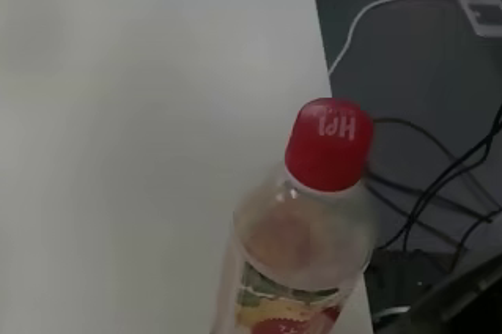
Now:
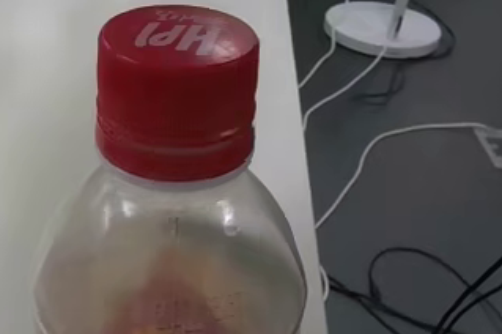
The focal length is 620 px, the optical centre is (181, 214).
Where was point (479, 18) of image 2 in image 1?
out of view
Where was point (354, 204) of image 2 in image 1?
[344, 77]
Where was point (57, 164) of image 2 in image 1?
[134, 96]
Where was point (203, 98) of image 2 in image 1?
[351, 159]
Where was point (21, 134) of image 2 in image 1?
[98, 69]
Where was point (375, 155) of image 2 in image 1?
[363, 26]
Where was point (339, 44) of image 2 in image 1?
out of view
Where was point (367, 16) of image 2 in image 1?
out of view
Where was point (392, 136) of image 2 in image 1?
[380, 6]
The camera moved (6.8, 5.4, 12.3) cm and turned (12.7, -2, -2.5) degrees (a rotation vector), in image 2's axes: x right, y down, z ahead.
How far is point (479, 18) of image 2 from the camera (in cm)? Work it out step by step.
Match in image 1: out of view, so can't triangulate
Depth ≈ 266.5 cm
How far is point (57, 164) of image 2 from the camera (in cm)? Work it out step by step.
Match in image 1: (134, 96)
Lens distortion: small
Corrected for the turn = (134, 96) rotated by (-12.7, 2, 2.5) degrees = (159, 233)
Shift in x = 159 - 57 = 102 px
Pixels from centre = 159 - 181 = -22 px
Depth = (focal length × move right - pixels from centre × move ahead) / shift = (620 × 6.8 - (-22) × 12.3) / 102 = (4216 - (-270.6)) / 102 = 4486.6 / 102 = 44.0 cm
